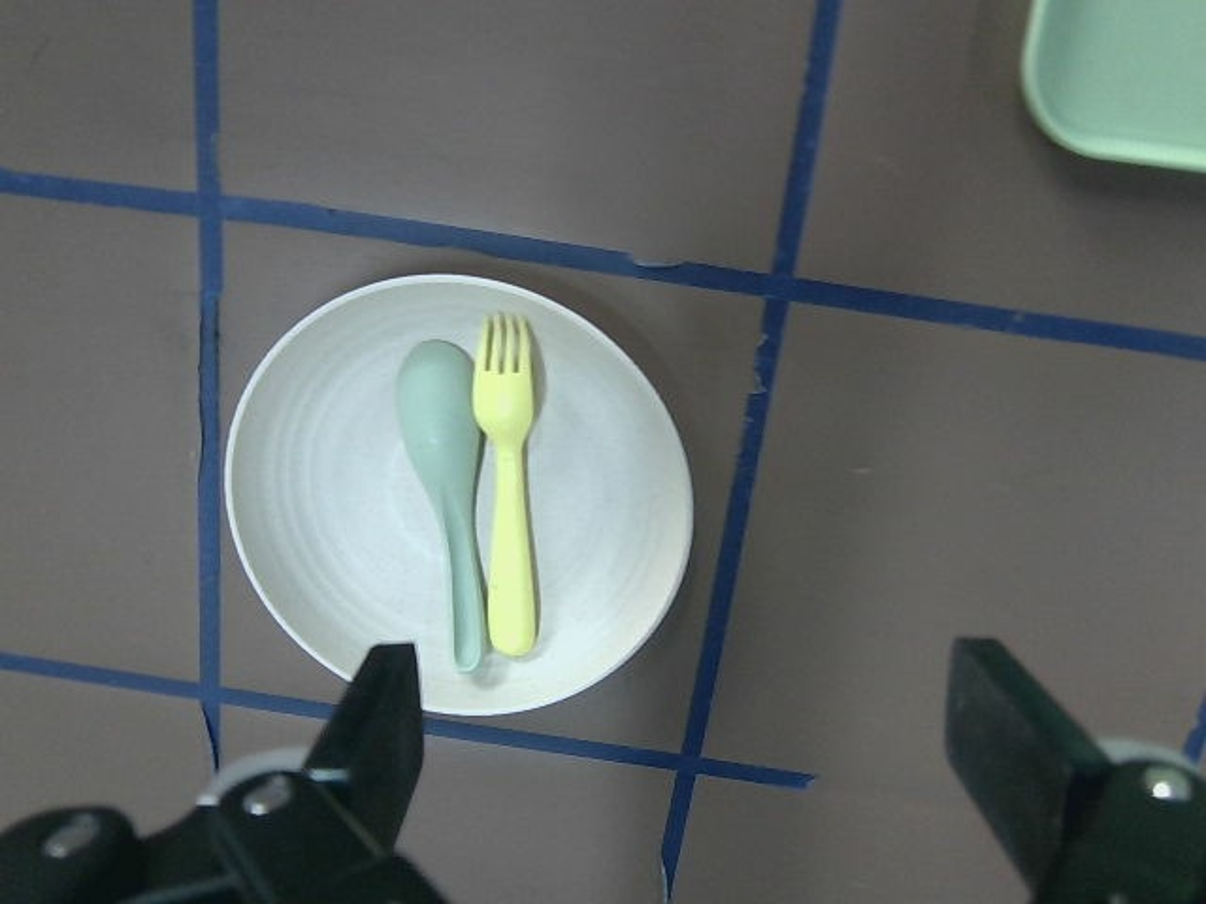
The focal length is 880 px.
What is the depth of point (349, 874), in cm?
8.0
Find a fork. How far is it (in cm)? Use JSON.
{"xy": [504, 405], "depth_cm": 36.6}
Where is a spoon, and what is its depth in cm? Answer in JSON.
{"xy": [434, 396], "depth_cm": 36.7}
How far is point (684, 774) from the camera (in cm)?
43.8
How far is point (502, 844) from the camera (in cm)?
45.4
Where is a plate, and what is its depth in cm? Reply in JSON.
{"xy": [328, 509], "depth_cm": 39.5}
